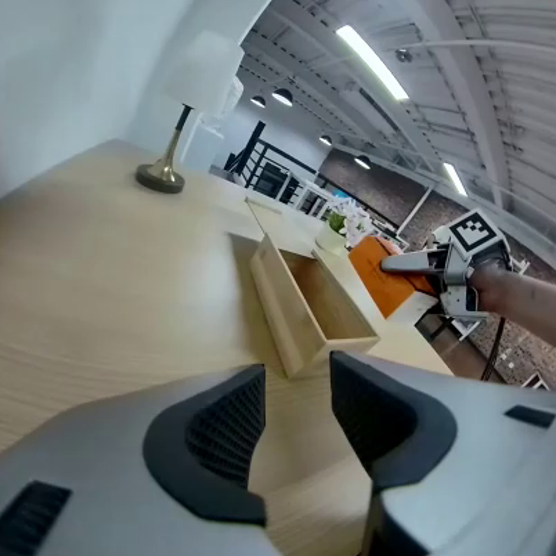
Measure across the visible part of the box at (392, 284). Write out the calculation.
True span ~ 16.5 cm
Edges: (357, 246), (421, 316)
Span in the image = sqrt((421 - 357)**2 + (316 - 246)**2) = 95 px
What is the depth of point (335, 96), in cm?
392.2
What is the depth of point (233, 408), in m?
0.068
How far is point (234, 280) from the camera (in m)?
0.342
